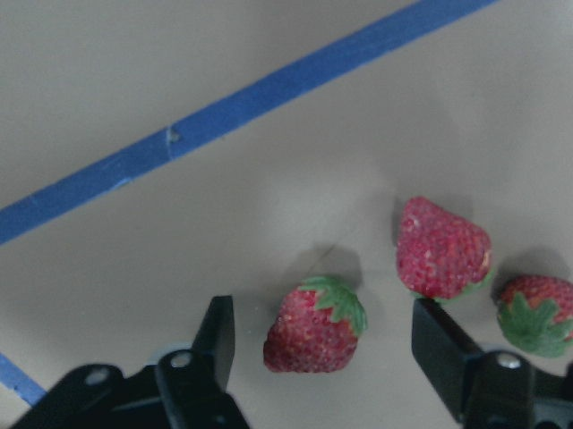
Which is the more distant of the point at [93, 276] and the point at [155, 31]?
point at [93, 276]
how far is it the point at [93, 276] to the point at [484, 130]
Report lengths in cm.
14.1
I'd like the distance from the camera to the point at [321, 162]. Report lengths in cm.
13.6
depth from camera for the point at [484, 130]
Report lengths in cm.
14.2
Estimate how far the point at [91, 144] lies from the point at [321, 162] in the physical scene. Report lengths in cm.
6.9
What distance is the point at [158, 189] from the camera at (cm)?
13.0
